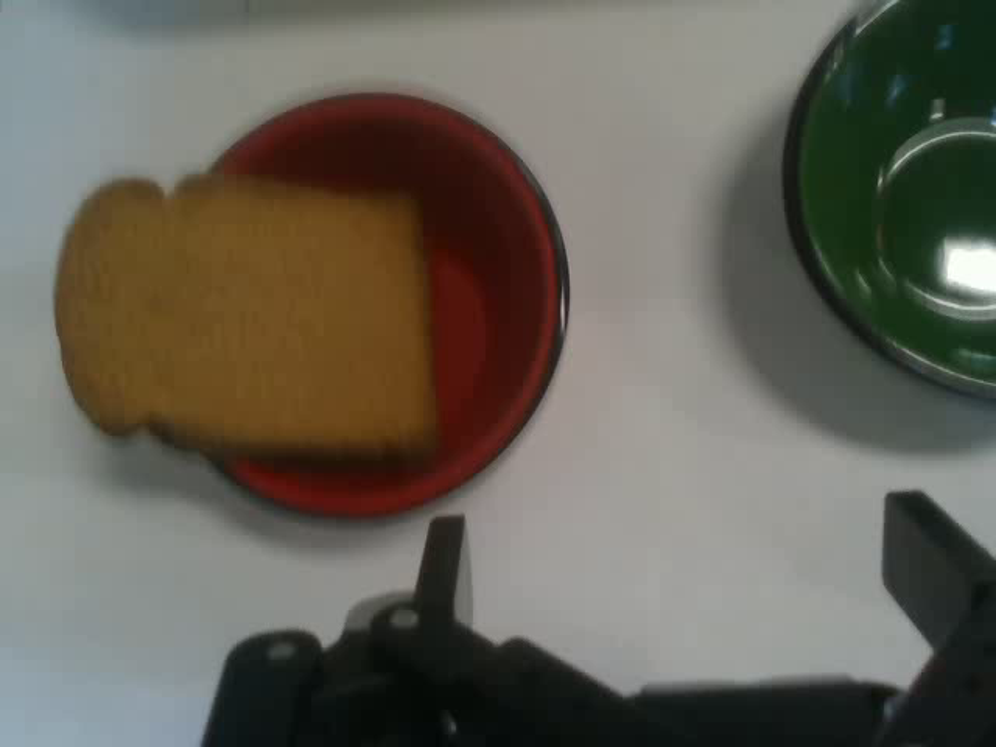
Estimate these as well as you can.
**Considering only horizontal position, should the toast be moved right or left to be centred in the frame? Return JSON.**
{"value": "right"}

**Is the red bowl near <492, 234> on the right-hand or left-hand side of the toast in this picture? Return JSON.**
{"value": "right"}

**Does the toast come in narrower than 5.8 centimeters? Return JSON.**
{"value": false}

